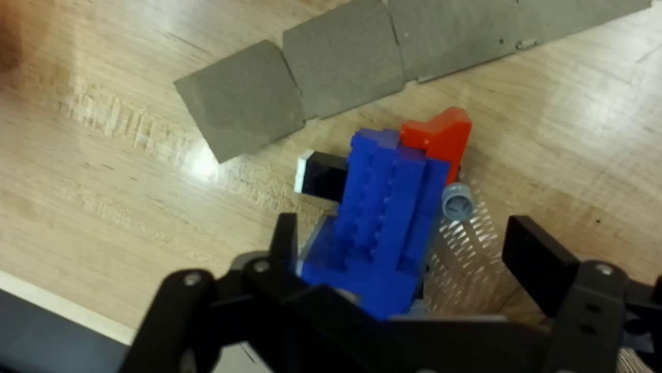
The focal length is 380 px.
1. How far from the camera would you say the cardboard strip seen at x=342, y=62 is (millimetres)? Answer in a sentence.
From the lens, the cardboard strip seen at x=342, y=62 is about 177 millimetres away.
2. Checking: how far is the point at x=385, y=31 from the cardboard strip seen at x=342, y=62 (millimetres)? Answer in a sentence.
The straight-line distance between the point at x=385, y=31 and the cardboard strip seen at x=342, y=62 is 24 millimetres.
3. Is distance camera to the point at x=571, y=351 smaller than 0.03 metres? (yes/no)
No.
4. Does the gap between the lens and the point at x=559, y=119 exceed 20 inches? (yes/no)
No.
